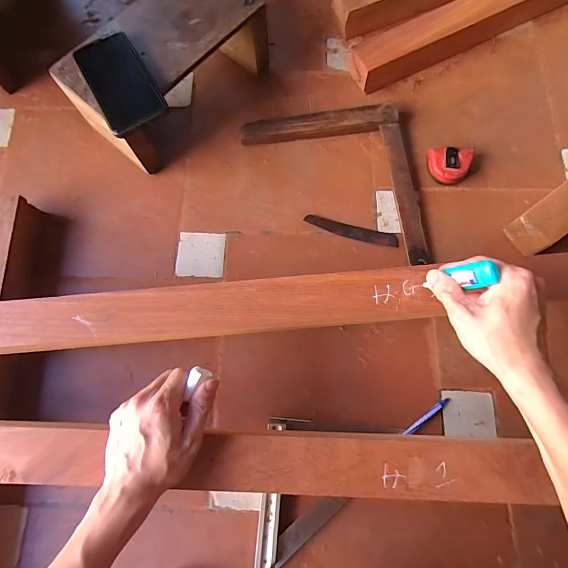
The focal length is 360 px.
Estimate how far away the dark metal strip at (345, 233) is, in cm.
55.8
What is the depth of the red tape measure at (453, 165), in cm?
56.8
